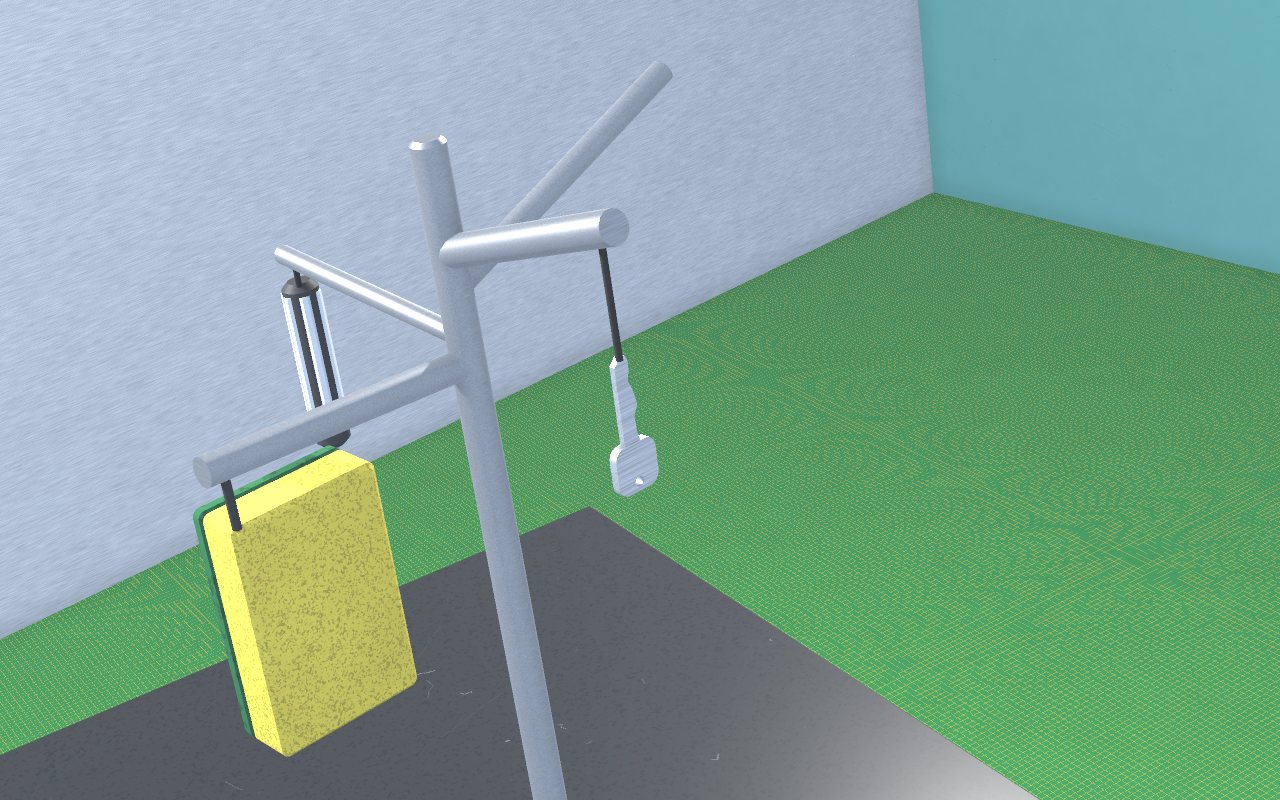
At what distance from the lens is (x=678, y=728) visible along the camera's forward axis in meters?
1.19

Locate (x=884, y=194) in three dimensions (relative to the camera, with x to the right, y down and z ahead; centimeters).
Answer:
(47.4, -39.8, 419.8)

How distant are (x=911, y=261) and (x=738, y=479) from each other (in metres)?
0.85

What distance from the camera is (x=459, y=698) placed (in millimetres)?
1246

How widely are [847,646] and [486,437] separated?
205.9 centimetres

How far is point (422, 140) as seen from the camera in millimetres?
794

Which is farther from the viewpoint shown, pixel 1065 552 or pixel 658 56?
pixel 658 56

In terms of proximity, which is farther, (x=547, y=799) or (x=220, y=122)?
(x=220, y=122)

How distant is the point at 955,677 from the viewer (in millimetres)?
2752

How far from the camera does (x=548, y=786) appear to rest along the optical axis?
35.94 inches

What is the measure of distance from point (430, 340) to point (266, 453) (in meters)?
2.80

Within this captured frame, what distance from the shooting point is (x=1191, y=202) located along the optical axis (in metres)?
3.81

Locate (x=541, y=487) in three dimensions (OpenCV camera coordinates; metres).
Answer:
(-0.154, 0.136, 3.378)

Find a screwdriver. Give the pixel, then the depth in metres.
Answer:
(313, 348), 0.920 metres

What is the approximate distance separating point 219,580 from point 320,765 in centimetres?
42.6

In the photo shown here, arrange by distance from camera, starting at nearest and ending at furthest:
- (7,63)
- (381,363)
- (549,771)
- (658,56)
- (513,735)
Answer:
(549,771) → (513,735) → (7,63) → (381,363) → (658,56)

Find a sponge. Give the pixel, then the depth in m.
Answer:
[307, 598], 0.807 m

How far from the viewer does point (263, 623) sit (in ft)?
2.61

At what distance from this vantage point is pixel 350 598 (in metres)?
0.82
